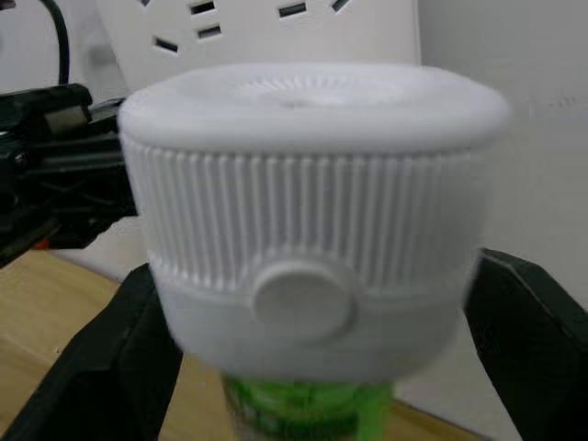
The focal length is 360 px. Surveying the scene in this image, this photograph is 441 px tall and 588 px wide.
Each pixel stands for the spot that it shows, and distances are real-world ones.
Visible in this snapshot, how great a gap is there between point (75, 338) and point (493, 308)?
8.0cm

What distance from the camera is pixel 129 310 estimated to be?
64 mm

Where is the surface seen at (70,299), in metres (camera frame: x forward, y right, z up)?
(0.383, -0.245, -0.084)

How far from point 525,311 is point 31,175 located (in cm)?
12.3

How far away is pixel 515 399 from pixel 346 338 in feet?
0.13

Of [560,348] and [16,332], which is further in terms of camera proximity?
[16,332]

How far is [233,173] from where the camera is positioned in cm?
5.1

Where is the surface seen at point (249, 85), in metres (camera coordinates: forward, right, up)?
(0.072, -0.010, 0.027)

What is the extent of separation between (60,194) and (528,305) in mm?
118

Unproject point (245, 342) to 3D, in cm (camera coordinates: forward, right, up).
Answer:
(6.0, -0.9, -2.0)

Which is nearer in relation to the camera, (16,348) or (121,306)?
(121,306)

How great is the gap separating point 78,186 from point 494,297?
10.8 cm

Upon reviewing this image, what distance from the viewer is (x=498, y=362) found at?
2.93 inches

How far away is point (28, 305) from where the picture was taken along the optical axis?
381mm

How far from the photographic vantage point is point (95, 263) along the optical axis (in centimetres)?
39.2

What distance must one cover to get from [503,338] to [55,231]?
0.12 meters

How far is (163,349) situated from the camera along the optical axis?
0.07m

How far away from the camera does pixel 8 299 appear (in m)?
0.39

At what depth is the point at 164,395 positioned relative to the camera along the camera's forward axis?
0.235 feet

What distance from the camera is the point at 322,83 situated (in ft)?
0.24

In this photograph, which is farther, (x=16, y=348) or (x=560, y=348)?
(x=16, y=348)
